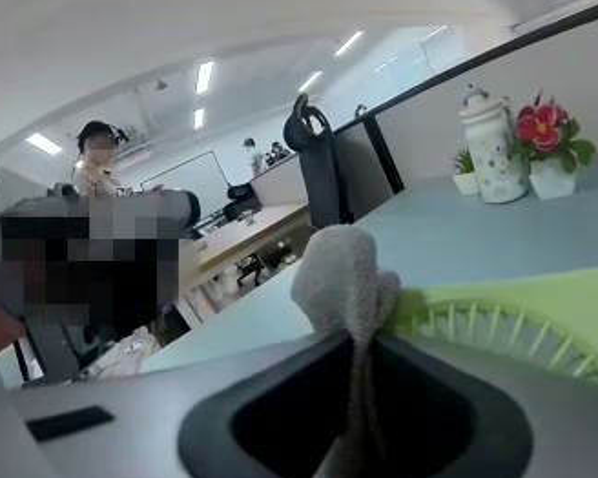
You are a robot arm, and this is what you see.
camera range to the grey cloth at column 347, row 285 (millimetres):
115
point column 551, row 292 z distance from camera (millimetres):
69
est. distance the grey cloth at column 347, row 285 to point column 474, row 26 (millimetres):
5586
